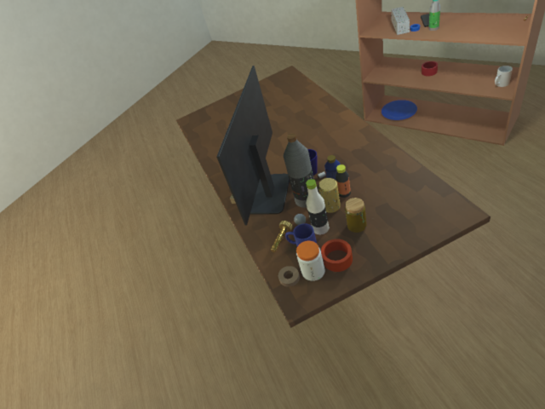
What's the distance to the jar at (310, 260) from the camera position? 1.24 metres
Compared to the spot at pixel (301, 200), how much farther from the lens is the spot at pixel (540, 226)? 0.53 metres
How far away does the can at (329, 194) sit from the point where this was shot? 1.43 metres
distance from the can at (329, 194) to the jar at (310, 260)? 0.29 metres
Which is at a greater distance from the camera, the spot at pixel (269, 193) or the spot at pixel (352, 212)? The spot at pixel (269, 193)
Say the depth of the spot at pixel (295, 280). 1.32 metres
